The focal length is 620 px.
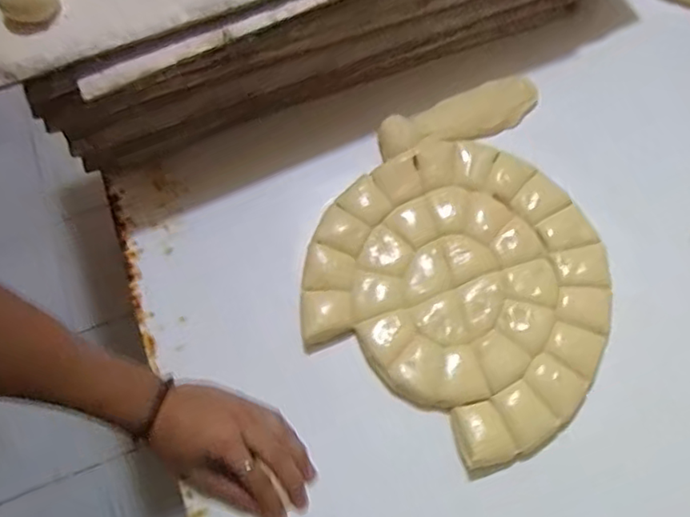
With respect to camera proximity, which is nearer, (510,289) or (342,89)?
(510,289)

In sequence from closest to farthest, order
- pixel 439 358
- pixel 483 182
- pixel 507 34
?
1. pixel 439 358
2. pixel 483 182
3. pixel 507 34

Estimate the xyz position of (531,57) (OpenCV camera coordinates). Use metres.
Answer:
(0.234, -0.252, 0.778)

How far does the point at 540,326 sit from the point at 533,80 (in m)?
0.287

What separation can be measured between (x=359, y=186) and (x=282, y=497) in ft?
0.985

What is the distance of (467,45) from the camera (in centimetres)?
71.1

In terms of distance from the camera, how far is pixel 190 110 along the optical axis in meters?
0.622

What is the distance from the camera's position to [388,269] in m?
0.606

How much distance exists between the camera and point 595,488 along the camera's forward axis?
711 millimetres

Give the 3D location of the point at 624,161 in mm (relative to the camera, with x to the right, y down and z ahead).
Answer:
(306, -106, 678)

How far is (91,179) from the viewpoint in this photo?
65.6 cm

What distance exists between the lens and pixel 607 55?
650 mm

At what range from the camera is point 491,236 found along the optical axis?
0.607 m

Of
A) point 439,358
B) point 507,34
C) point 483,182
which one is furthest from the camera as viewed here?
point 507,34

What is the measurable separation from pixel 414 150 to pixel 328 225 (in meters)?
0.116

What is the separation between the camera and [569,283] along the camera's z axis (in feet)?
1.909

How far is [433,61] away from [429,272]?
26.5 centimetres

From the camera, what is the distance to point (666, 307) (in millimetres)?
696

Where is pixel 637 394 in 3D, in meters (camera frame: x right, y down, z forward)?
(0.336, 0.156, 0.711)

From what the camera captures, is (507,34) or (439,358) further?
(507,34)

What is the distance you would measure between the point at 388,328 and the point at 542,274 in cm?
15.5

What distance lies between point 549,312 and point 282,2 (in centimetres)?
36.6

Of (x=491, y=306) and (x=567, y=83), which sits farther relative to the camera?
(x=567, y=83)
